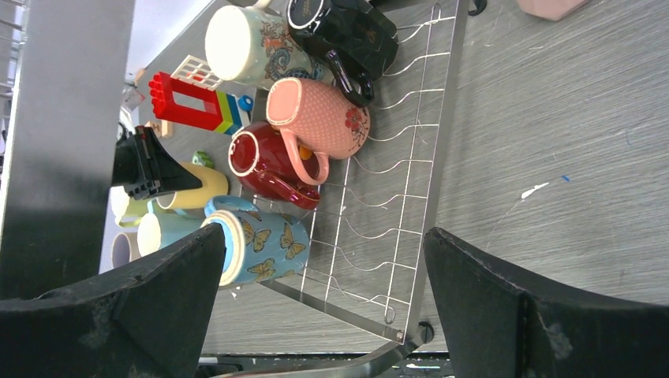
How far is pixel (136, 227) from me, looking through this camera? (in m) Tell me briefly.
Close to 0.680 m.
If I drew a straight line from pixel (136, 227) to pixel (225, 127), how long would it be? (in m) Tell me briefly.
That's roughly 0.298 m.
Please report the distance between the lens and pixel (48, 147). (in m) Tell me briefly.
Close to 0.114 m.
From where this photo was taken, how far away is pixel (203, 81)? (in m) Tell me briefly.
Roughly 0.535 m.
